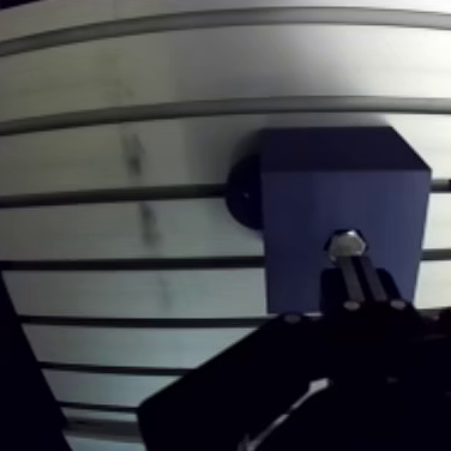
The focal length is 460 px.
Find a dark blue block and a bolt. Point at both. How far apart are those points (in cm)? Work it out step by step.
Dark blue block: at (346, 175), depth ≈ 19.2 cm
Bolt: at (343, 240), depth ≈ 20.5 cm
Difference in the image plane ≈ 2.8 cm
Depth difference = 20.5 - 19.2 = 1.3 cm
Straight-line distance = √(difference in the image plane² + depth difference²) = √(2.8² + 1.3²) = 3.1 cm
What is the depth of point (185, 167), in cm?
26.3
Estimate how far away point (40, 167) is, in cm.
26.0
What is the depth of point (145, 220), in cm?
27.9
